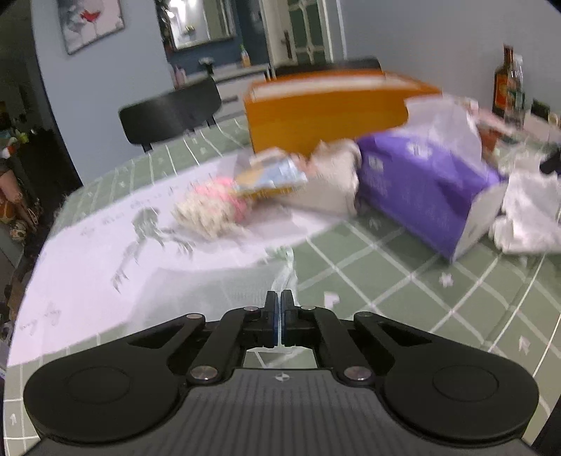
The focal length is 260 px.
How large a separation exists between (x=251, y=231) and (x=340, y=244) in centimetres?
9.6

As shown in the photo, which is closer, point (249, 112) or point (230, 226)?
point (230, 226)

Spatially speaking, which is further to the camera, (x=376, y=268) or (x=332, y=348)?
(x=376, y=268)

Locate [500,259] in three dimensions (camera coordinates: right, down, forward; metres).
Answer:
(0.220, 0.025, 0.193)

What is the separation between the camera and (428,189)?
0.617 ft

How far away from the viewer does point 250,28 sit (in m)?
1.798

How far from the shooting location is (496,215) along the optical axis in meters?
0.193

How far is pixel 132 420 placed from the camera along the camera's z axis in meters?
0.037

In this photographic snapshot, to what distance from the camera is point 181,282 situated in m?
0.239

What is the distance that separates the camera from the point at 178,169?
1.527ft

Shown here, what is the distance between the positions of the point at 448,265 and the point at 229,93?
2.084 m

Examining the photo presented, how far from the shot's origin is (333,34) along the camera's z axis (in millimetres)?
1084

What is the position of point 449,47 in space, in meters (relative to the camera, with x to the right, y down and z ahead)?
(0.611, -0.676, 0.620)

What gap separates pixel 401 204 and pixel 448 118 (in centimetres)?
9.6

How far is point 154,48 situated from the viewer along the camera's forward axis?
1323mm

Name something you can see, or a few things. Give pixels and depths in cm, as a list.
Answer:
- thin white gauzy sheet (224, 281): 23.3 cm
- blurred pink-and-cream fluffy toy (214, 207): 27.3 cm
- green checked desk (403, 281): 20.2 cm

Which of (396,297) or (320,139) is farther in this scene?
(320,139)

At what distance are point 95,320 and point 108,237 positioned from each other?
0.501ft
